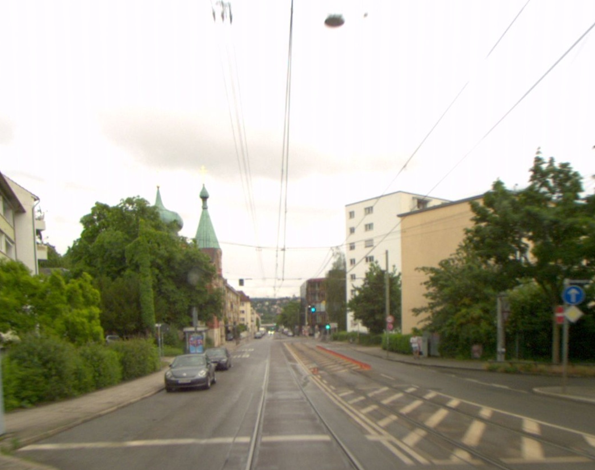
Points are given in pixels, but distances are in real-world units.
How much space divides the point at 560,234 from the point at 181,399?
67.8ft

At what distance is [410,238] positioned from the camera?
48.8 metres

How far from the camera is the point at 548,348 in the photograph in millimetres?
34587

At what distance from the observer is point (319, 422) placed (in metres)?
11.9

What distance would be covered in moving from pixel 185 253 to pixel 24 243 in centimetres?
1555

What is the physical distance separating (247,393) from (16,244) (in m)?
32.3

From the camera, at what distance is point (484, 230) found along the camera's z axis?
28917mm

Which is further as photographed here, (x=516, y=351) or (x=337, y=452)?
(x=516, y=351)

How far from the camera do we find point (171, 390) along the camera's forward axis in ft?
66.1

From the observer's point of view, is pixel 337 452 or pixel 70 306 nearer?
pixel 337 452

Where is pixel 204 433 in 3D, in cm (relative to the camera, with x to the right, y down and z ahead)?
(-201, 418, 1029)

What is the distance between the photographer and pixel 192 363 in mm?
22925

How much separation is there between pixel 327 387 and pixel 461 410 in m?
7.77

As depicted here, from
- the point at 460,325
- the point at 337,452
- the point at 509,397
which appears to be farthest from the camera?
the point at 460,325

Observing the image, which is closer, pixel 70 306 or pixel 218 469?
pixel 218 469

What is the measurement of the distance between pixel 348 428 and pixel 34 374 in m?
9.62

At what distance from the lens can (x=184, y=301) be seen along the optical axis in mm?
53520

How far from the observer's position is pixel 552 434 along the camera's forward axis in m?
9.94

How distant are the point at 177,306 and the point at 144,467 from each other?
47.4m

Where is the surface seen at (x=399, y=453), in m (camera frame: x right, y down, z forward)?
(1.71, 3.59, 8.12)

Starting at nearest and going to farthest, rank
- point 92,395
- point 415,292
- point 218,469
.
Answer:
1. point 218,469
2. point 92,395
3. point 415,292

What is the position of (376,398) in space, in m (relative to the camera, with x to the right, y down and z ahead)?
(2.65, 5.43, 16.71)

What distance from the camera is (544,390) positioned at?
61.8 ft
